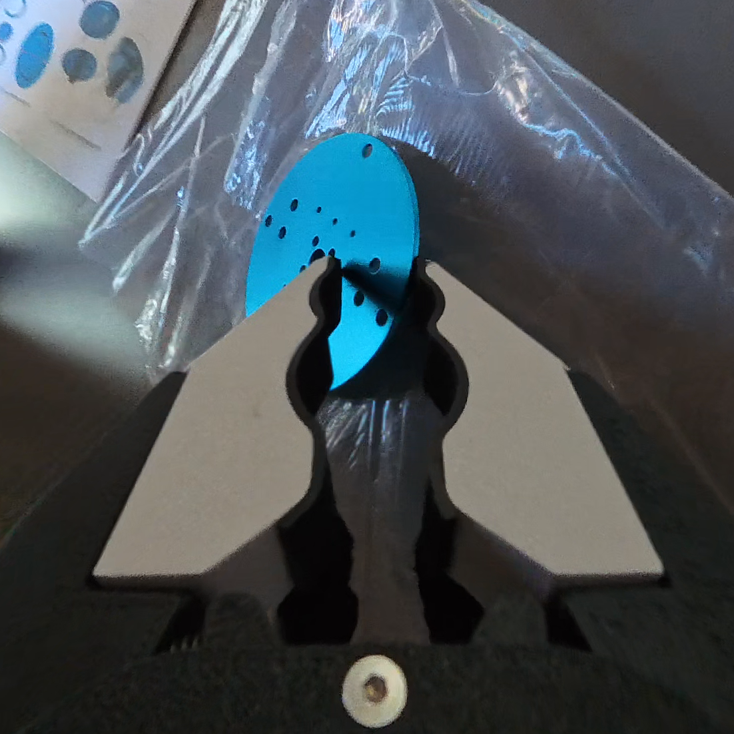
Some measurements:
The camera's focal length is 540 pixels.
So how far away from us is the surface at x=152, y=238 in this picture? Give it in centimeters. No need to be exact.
22 cm
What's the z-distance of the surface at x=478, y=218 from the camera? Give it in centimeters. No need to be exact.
14 cm
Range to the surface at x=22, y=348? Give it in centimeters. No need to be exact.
27 cm
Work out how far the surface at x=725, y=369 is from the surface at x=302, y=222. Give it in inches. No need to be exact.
5 in
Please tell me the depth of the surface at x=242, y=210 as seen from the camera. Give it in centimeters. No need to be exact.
20 cm
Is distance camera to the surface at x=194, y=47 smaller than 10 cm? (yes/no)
No
